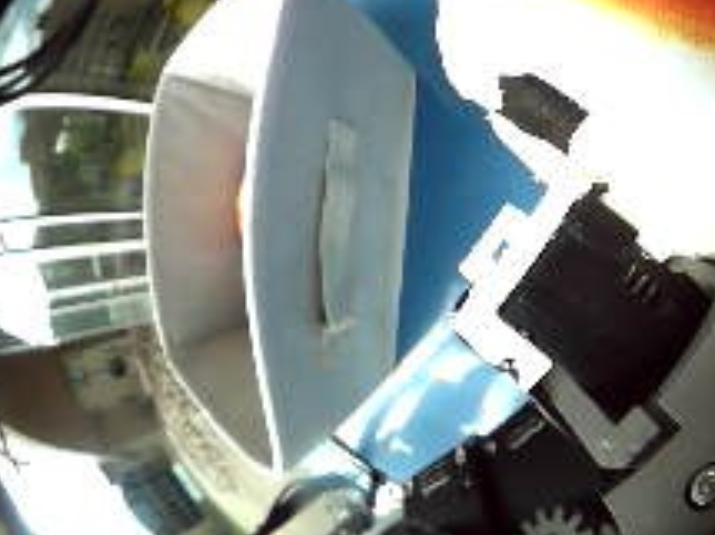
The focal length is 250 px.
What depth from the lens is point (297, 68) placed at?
9.8cm

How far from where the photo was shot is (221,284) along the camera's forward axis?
12.82 inches

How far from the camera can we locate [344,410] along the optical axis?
19.8 centimetres

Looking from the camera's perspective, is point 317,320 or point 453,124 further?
point 453,124

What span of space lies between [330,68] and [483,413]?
31.5 centimetres

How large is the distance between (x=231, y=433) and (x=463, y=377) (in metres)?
0.224

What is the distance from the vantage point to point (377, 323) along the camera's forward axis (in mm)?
221

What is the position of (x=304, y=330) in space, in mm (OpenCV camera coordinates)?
(-30, 35, 142)

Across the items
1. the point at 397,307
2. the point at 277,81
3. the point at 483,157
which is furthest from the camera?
the point at 397,307

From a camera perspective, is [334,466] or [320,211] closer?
[320,211]

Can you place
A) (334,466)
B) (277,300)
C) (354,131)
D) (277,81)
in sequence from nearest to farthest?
(277,81), (277,300), (354,131), (334,466)

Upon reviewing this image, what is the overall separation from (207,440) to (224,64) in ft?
17.707

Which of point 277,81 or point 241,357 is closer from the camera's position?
point 277,81

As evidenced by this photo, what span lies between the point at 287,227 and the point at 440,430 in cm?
27.5

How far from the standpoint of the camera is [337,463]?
1.502 ft

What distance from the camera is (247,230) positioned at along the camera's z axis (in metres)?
0.101

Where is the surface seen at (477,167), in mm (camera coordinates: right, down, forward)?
(97, -82, 182)

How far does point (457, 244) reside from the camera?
206 millimetres

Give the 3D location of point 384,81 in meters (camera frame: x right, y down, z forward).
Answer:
(0.016, -0.140, 0.161)

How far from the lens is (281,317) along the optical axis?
12.4 centimetres

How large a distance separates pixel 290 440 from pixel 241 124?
0.343m

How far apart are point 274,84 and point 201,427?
5.383m

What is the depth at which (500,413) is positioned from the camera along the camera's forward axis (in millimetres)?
207
